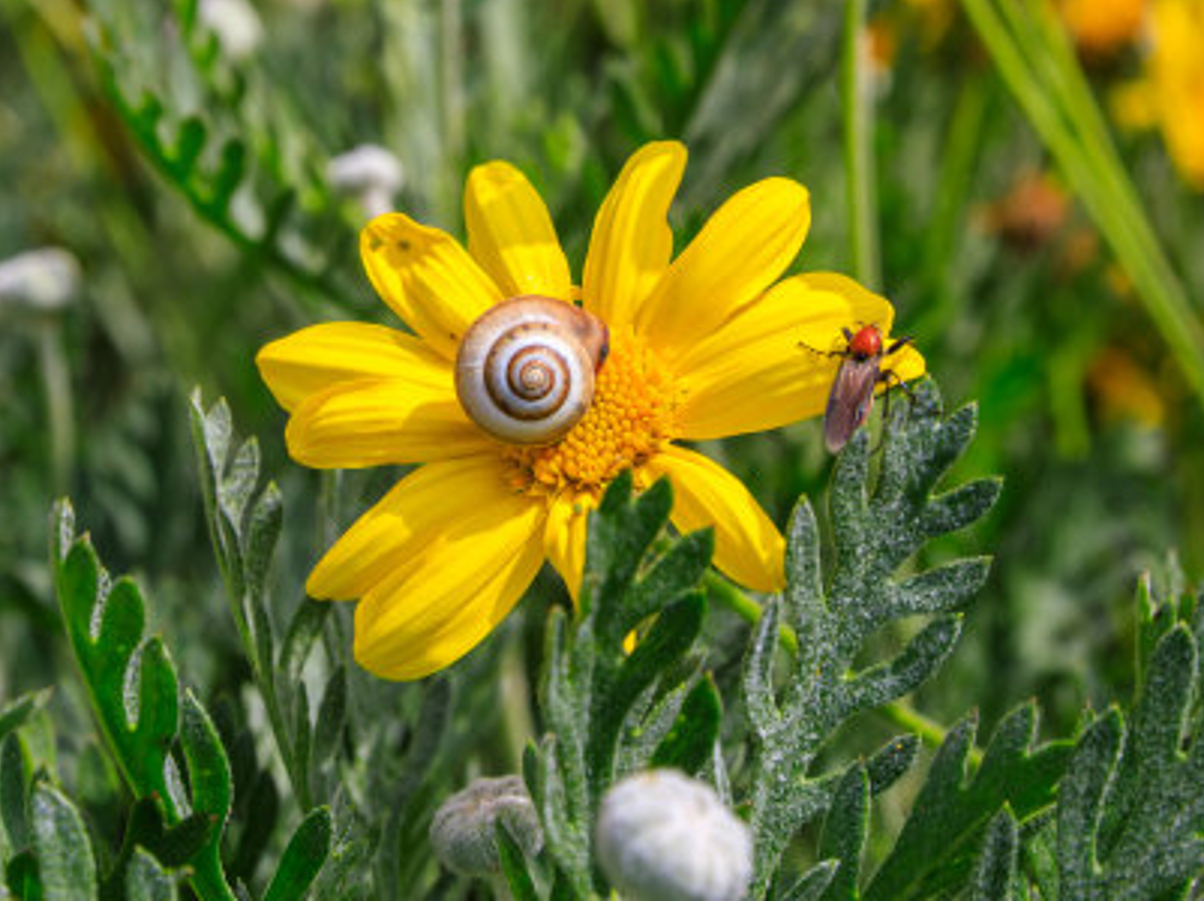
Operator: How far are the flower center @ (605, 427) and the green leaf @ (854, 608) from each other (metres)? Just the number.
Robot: 0.024
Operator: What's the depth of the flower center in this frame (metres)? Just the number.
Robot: 0.204
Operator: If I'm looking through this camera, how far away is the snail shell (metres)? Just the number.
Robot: 0.192
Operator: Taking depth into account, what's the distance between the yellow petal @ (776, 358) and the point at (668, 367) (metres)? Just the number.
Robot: 0.011
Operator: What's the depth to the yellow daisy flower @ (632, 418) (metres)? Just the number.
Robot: 0.205
